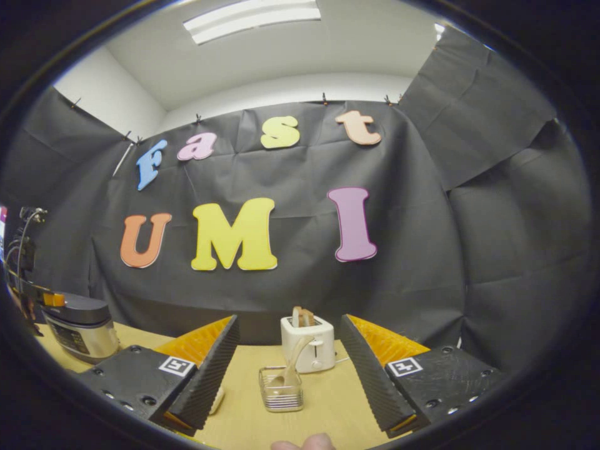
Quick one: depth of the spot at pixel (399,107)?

996 millimetres

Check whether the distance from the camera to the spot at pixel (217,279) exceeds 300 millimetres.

Yes

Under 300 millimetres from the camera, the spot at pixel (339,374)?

No

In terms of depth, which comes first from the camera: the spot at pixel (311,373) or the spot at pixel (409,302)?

The spot at pixel (311,373)

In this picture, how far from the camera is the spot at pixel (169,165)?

943 millimetres

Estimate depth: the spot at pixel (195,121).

1121 millimetres

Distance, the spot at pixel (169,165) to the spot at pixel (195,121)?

474 millimetres

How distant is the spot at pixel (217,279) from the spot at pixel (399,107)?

1465 millimetres

